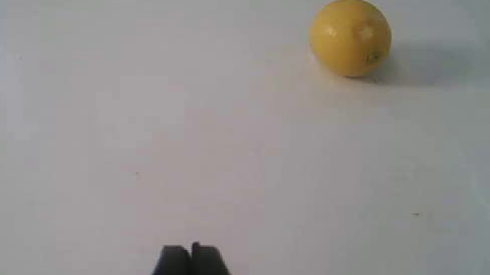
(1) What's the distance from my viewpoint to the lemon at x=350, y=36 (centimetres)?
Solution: About 37 cm
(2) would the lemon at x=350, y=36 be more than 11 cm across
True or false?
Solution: False
